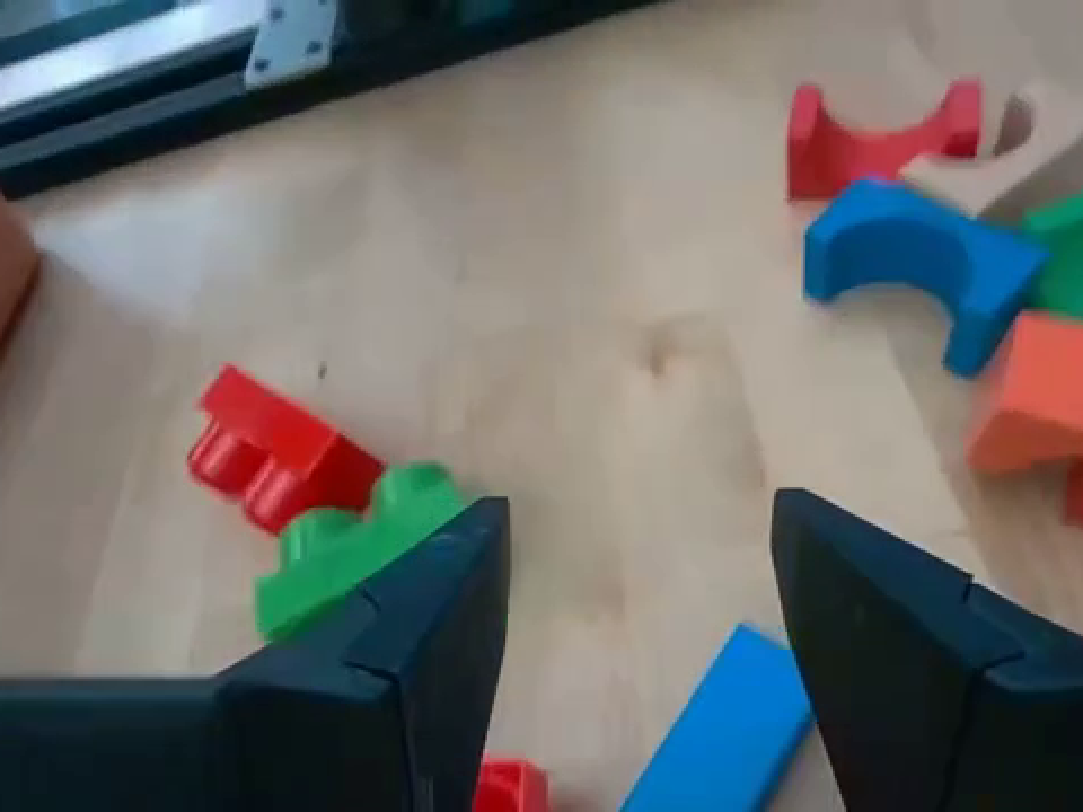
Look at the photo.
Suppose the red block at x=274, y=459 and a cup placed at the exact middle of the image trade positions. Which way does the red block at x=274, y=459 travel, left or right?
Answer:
right
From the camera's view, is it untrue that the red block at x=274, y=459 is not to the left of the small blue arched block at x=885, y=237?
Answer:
yes
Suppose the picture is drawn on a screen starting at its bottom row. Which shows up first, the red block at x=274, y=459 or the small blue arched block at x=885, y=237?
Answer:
the red block
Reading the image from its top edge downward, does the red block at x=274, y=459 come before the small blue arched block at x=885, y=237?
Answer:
no
